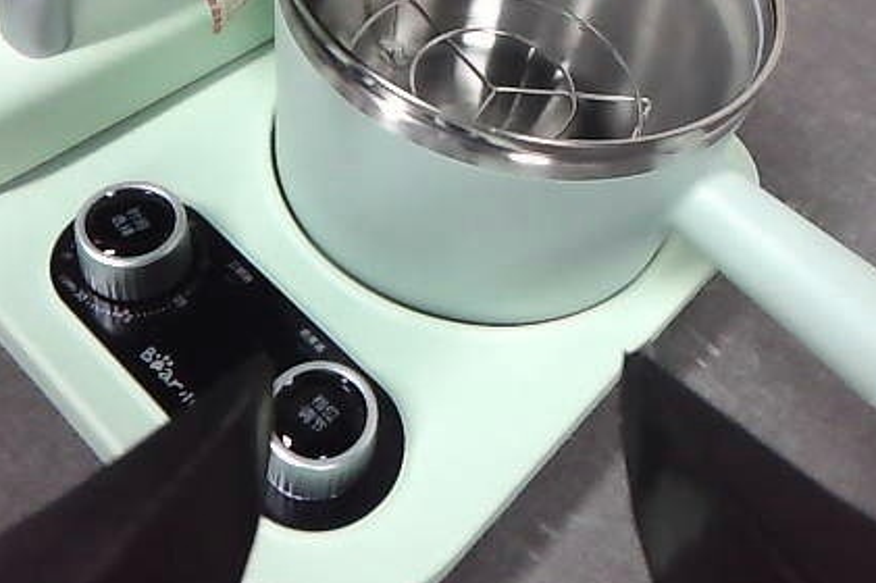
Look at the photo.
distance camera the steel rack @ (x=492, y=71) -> 0.35 m or so.
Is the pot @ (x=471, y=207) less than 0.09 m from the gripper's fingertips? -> no
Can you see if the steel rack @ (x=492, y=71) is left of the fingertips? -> no
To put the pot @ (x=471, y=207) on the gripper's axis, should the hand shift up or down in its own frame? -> It's down in the gripper's frame.
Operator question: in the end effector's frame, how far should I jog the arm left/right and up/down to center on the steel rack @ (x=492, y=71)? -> You'd move 0.02 m right and 0.02 m down.
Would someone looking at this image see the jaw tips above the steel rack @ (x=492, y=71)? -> No.
